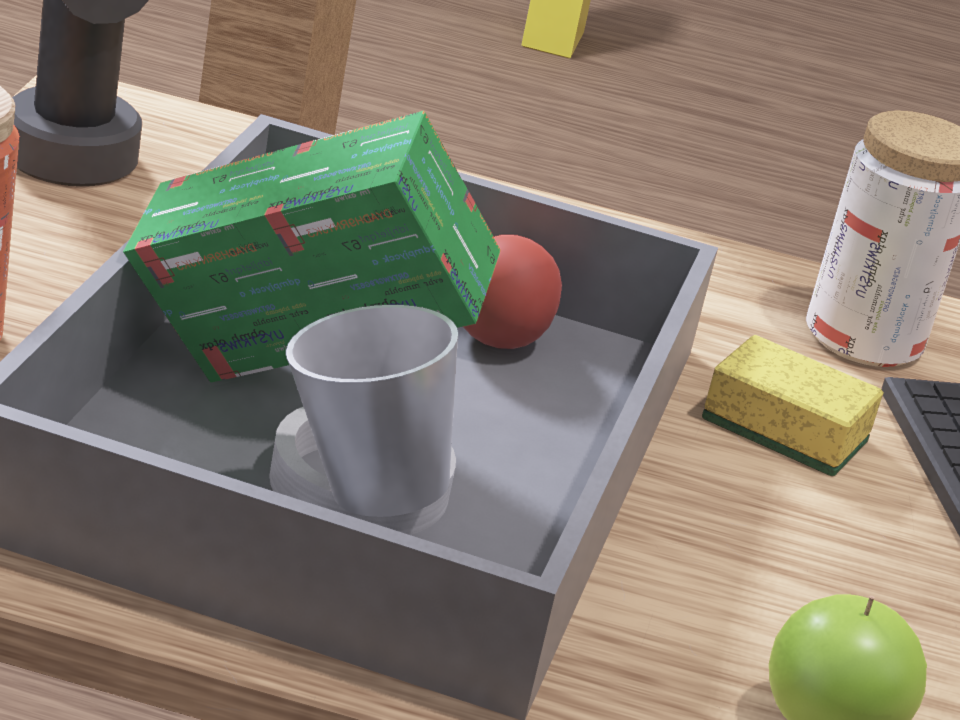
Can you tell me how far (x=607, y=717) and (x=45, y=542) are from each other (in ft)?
0.936

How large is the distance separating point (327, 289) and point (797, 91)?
2.993 m

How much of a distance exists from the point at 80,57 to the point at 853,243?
50.0cm

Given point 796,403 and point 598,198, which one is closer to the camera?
point 796,403

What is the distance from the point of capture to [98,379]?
121.6 cm

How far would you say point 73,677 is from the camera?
1.053 meters

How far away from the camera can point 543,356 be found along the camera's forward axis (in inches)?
52.90

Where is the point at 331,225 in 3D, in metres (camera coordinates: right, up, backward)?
(-0.077, 0.070, -1.152)

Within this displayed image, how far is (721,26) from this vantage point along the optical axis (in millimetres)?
4287

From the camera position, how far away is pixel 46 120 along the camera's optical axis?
1428 mm

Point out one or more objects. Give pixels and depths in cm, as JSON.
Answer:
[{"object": "cup", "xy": [380, 418], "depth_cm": 107.1}, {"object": "box", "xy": [312, 242], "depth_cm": 116.3}]

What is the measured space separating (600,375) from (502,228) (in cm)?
11.5

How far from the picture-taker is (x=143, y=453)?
1.047m

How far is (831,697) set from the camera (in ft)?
3.388

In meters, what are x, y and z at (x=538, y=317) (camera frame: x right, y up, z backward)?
(0.035, 0.025, -1.310)

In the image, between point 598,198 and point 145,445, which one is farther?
point 598,198

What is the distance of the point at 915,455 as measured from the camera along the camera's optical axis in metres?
1.323

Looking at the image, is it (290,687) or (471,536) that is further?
(471,536)
